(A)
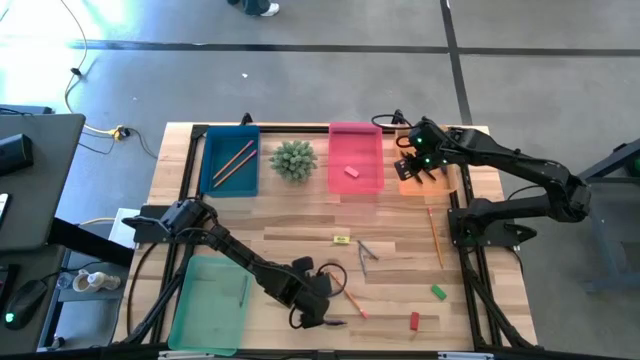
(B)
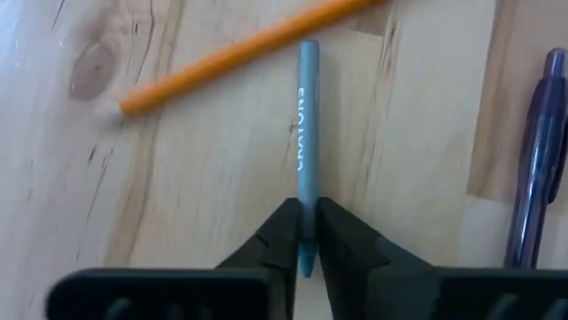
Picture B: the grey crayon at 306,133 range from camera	99mm
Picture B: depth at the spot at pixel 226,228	102mm
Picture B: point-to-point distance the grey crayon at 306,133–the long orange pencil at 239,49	40mm
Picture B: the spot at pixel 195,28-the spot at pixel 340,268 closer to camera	the spot at pixel 340,268
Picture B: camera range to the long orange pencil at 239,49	104mm
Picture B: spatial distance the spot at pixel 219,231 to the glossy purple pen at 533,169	115mm
